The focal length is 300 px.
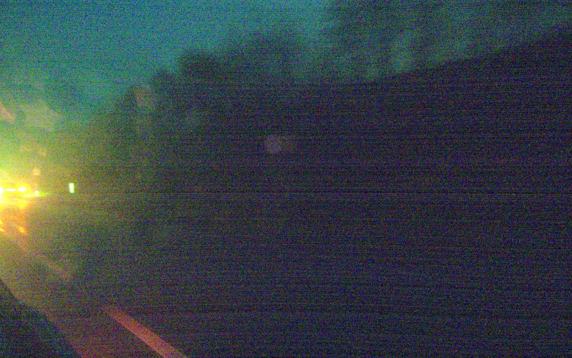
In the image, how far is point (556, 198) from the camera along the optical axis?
22.5 feet

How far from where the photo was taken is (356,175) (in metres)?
11.2

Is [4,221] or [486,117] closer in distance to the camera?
[486,117]

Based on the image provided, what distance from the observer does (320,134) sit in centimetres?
1426

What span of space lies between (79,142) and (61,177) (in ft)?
35.7

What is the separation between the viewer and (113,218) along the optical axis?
13.2 metres

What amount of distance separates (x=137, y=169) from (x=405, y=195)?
2289 centimetres

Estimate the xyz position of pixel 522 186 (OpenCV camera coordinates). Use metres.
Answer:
(6.13, 0.21, 7.57)

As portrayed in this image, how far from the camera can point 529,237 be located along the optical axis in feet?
20.8

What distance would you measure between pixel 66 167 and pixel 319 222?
5223 centimetres

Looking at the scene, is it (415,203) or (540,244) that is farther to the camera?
(415,203)

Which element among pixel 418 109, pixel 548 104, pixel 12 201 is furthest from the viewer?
pixel 12 201

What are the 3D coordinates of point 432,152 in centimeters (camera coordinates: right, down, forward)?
(499, -83, 981)

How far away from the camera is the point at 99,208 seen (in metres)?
18.6

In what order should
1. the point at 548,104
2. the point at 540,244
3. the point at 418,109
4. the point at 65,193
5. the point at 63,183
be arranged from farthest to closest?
the point at 63,183 > the point at 65,193 > the point at 418,109 > the point at 548,104 > the point at 540,244

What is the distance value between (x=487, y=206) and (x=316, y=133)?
801cm

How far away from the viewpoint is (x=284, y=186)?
13.1 meters

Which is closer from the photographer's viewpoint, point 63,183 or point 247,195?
point 247,195

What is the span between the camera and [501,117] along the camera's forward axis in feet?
32.8

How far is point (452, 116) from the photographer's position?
11988mm

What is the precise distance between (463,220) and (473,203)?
640 millimetres

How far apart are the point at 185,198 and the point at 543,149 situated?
15.3 meters

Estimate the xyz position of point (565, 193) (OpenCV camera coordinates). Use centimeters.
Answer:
(651, 35, 681)
